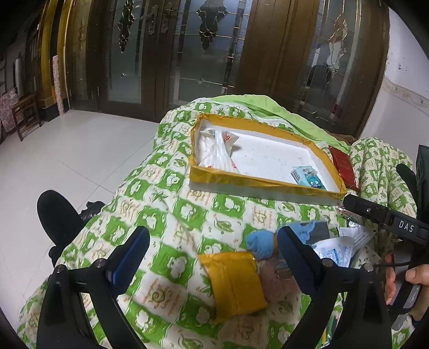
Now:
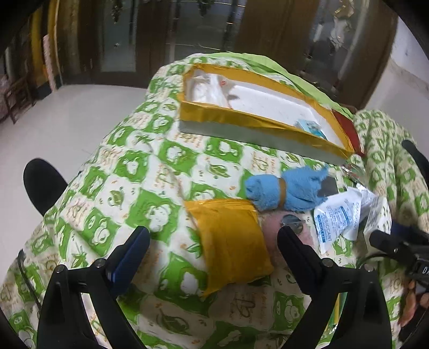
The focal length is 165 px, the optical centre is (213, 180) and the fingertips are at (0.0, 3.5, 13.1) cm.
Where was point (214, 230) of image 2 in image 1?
[221, 276]
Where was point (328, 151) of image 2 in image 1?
[322, 196]
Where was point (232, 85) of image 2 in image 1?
[235, 138]
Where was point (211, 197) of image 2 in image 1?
[219, 250]
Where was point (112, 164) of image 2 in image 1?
[132, 217]
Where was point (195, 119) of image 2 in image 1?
[204, 181]
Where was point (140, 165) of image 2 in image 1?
[158, 221]
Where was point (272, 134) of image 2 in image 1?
[271, 189]
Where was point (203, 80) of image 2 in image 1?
[209, 134]
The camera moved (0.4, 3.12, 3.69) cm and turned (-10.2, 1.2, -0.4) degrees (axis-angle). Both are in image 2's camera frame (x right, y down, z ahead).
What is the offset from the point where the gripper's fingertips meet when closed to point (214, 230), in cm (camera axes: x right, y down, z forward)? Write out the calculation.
Same point in image 1: (221, 276)
Lens distortion: too large to triangulate
Depth: about 12.1 cm
Right of the camera: about 0.0 cm
Down from the camera: about 3.8 cm
From the fingertips = (right, down, depth) - fingertips = (0.0, 3.8, 12.1) - (0.0, 3.5, 13.1) = (0.0, 0.3, -1.0) cm
Between the fingers? yes
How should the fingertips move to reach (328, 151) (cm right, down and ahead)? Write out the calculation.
Same point in image 1: (322, 196)
Lens distortion: too large to triangulate
Depth: about 20.6 cm
Right of the camera: about 17.8 cm
Down from the camera: about -4.5 cm
From the fingertips = (right, down, depth) - fingertips = (17.8, -4.5, 20.6) - (0.0, 3.5, 13.1) = (17.8, -8.0, 7.5) cm
Between the fingers? no
